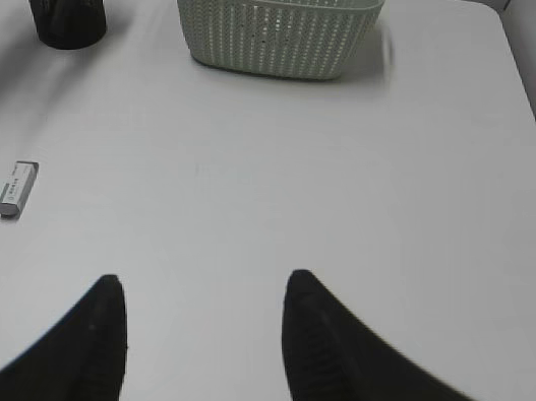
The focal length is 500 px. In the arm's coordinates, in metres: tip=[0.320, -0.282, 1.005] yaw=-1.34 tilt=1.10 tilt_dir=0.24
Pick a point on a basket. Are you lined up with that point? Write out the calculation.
Basket: pixel (302, 29)
Spot straight below the gripper: below the picture
Gap right in the picture: about 0.092 m
Gap up in the picture: about 0.361 m
Picture right, in the arm's axes = (cos(yaw), sin(yaw)) = (cos(-1.34), sin(-1.34)) = (0.229, -0.973)
Picture up, in the arm's axes = (-sin(yaw), cos(yaw)) = (0.973, 0.229)
Move = gap right * picture right + gap up * picture up = 0.092 * (0.229, -0.973) + 0.361 * (0.973, 0.229) = (0.372, -0.007) m
Goal = tip + move = (0.320, -0.282) + (0.372, -0.007) = (0.692, -0.289) m
Distance to move = sqrt(0.372^2 + (-0.007)^2) = 0.372 m
Lined up (within 0.02 m)? 0.372 >= 0.02, so no
